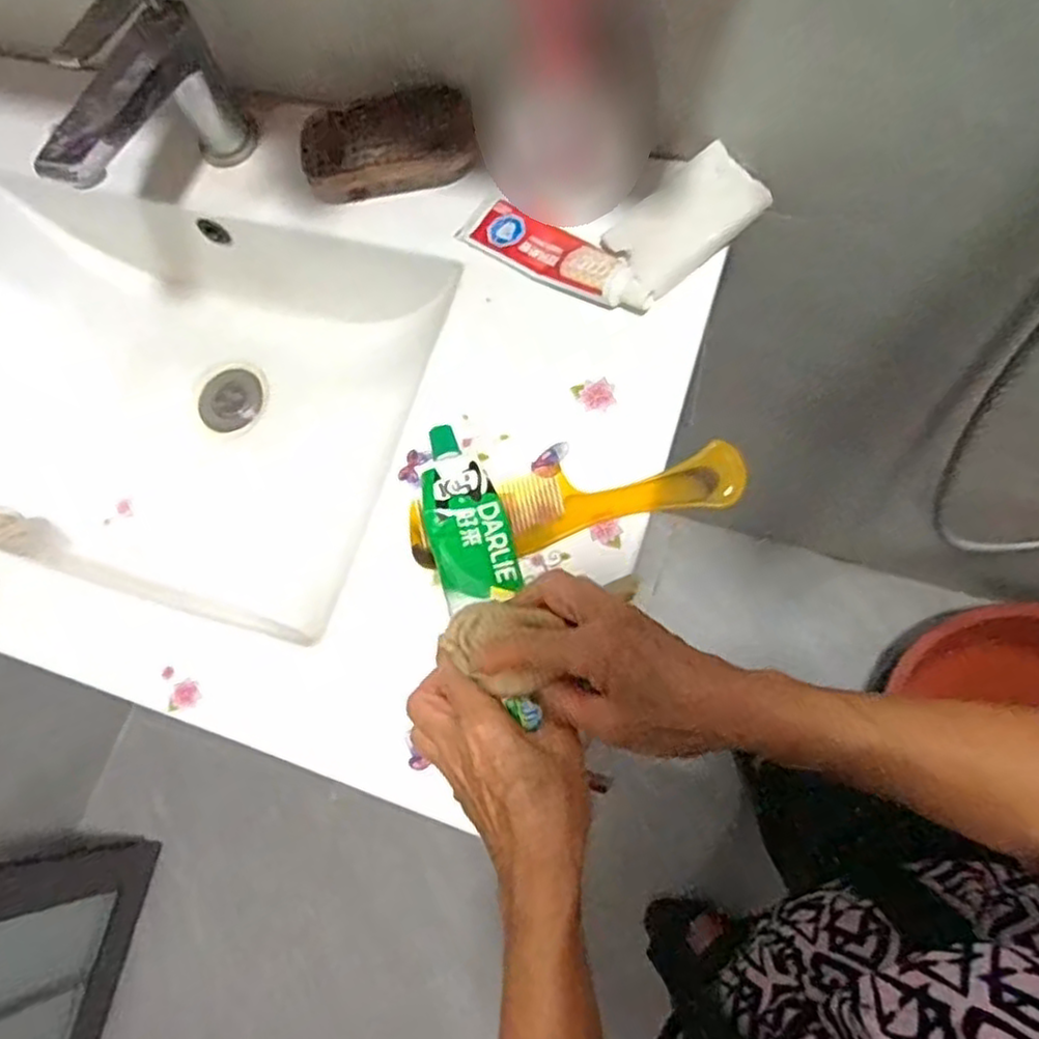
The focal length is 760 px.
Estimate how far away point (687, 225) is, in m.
0.49
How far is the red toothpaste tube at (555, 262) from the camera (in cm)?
51.6
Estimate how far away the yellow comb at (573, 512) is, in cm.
46.6
